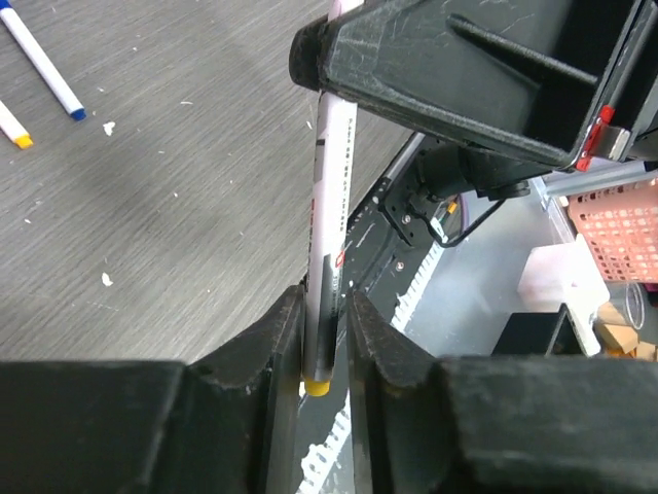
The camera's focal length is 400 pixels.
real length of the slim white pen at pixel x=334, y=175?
3.5 inches.

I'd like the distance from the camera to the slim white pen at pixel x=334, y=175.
4.2 inches.

